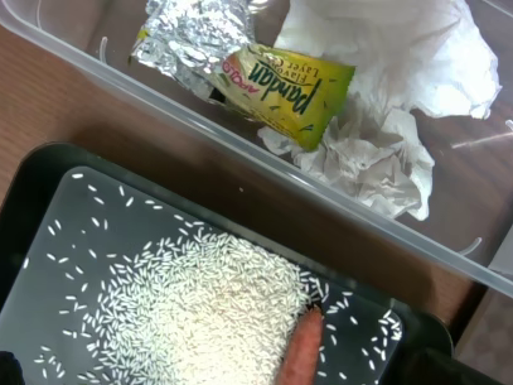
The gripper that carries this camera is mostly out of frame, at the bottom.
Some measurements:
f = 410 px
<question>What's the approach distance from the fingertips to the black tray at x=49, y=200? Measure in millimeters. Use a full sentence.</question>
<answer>The remaining forward travel before the fingers are even with the black tray at x=49, y=200 is 170 millimeters.</answer>
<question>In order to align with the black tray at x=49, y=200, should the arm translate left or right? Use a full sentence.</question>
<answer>With respect to the fingers, the black tray at x=49, y=200 is located on the left.</answer>
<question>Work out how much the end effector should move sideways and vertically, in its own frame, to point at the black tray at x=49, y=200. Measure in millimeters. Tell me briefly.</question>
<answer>Go 102 millimeters left and 26 millimeters down.</answer>
